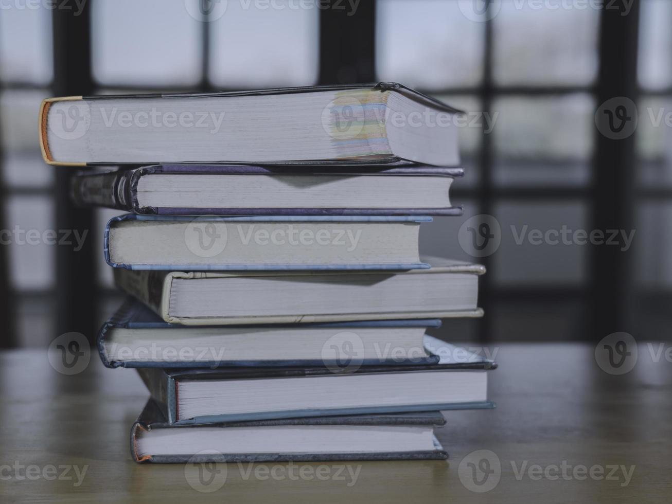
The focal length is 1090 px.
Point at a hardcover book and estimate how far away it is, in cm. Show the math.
Position in the image: (251, 126)
Opposite edges: (39, 129), (453, 126)
Size in pixels = sqrt((453 - 39)^2 + (129 - 126)^2) = 414 px
True size: about 17.9 cm
Depth = focal length * true size / size in pixels = 1090 * 17.9 / 414 = 47.1 cm
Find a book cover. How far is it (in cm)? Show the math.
Position in the image: (129, 180)
Opposite edges: (70, 188), (463, 172)
Size in pixels = sqrt((463 - 70)^2 + (188 - 172)^2) = 393 px
True size: about 17.3 cm
Depth = focal length * true size / size in pixels = 1090 * 17.3 / 393 = 48.0 cm
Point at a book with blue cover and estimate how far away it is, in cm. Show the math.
Position in the image: (270, 189)
Opposite edges: (71, 189), (447, 192)
Size in pixels = sqrt((447 - 71)^2 + (192 - 189)^2) = 376 px
True size: about 16.5 cm
Depth = focal length * true size / size in pixels = 1090 * 16.5 / 376 = 47.8 cm
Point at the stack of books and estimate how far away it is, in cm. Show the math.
Position in the image: (279, 267)
Opposite edges: (121, 96), (447, 455)
Size in pixels = sqrt((447 - 121)^2 + (455 - 96)^2) = 485 px
True size: about 21.4 cm
Depth = focal length * true size / size in pixels = 1090 * 21.4 / 485 = 48.1 cm
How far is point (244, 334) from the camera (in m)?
0.484
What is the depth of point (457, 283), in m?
0.501
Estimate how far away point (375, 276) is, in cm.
49.3
